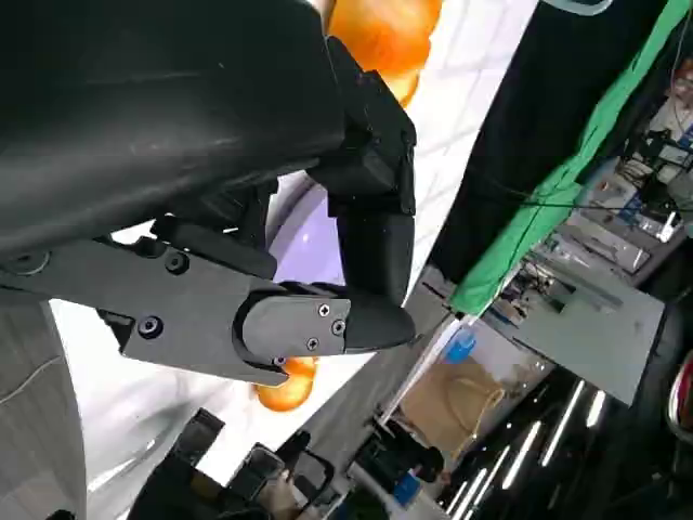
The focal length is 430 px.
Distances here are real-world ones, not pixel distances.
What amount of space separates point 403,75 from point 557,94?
58.8 centimetres

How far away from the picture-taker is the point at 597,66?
0.663 meters

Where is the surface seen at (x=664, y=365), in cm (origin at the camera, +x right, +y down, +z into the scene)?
(290.0, 97.0, 391.8)

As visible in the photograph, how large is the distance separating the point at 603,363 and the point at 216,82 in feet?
4.739

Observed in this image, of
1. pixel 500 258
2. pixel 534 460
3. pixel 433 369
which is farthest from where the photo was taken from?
pixel 534 460

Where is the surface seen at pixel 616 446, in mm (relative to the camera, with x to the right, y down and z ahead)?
(2258, 1588, 3600)

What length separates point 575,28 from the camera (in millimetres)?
645

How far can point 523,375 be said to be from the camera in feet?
16.949

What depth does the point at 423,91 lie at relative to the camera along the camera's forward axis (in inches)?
14.89

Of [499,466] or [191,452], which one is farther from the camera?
[499,466]

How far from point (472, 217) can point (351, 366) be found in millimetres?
402

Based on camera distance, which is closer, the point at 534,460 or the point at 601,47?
the point at 601,47

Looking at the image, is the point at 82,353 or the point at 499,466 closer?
the point at 82,353

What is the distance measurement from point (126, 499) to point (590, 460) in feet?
14.250

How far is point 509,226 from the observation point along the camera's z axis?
862 mm

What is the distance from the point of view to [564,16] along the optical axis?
639mm

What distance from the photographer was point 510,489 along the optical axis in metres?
4.135

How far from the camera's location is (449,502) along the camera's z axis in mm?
4265

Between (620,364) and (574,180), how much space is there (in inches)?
25.24

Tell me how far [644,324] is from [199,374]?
1484mm

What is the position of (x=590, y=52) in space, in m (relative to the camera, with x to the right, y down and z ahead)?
(0.370, -0.326, 0.655)

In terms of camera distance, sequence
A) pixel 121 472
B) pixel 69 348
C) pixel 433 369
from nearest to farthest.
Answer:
pixel 69 348 < pixel 121 472 < pixel 433 369

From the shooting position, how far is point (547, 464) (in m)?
4.042
